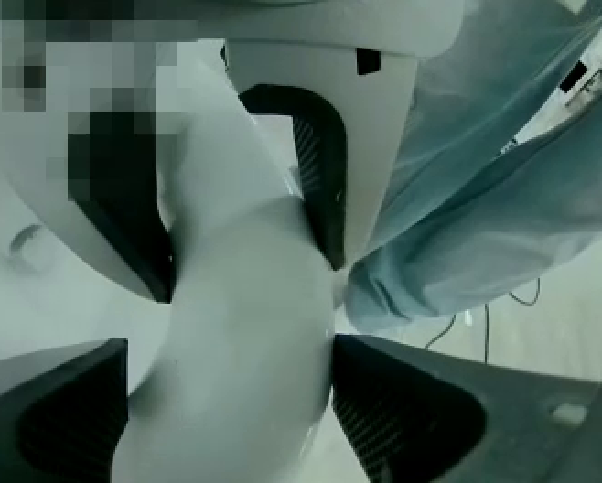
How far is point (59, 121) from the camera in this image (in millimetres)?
51

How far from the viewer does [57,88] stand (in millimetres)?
45

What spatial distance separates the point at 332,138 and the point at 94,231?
3.46 inches

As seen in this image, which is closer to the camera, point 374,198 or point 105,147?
point 105,147

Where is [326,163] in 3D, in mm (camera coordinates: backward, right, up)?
(-94, 9, 27)

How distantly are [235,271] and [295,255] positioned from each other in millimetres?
16

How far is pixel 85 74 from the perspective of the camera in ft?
0.15

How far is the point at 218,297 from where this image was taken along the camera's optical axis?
0.07 meters

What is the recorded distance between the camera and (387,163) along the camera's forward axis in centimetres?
9.6

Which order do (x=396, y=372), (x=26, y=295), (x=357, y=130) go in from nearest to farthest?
(x=396, y=372), (x=357, y=130), (x=26, y=295)

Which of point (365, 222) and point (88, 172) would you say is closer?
point (88, 172)

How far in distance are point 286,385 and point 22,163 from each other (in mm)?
96

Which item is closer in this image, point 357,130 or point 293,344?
point 293,344

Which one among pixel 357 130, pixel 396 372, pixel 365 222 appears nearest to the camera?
pixel 396 372

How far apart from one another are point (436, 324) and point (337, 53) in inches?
29.60

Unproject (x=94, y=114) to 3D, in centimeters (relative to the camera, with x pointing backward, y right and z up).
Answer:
(-5.4, -5.3, 3.2)

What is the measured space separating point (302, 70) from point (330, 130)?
0.078 ft

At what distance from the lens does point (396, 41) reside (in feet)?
0.21

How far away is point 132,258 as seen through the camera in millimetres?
91

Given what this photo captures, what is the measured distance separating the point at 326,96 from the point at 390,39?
24 millimetres

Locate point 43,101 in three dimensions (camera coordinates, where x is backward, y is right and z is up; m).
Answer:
(-0.046, -0.065, 0.035)

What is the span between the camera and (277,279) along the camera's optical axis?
67 millimetres

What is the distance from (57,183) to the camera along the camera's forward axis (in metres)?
0.06
